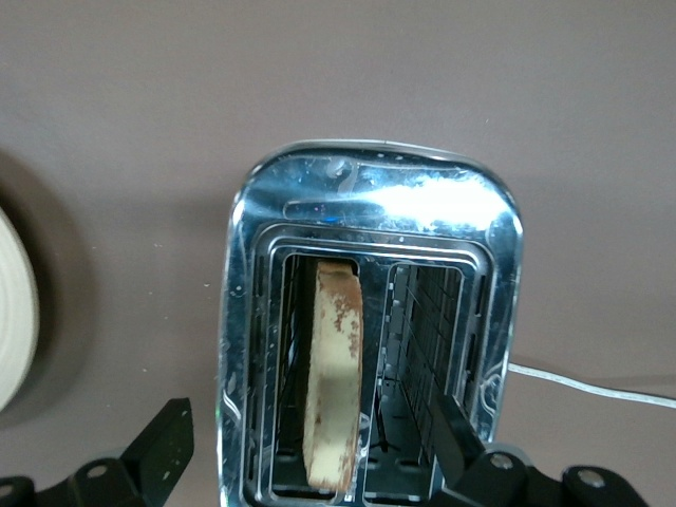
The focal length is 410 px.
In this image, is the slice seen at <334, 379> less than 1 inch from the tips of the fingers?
Yes.
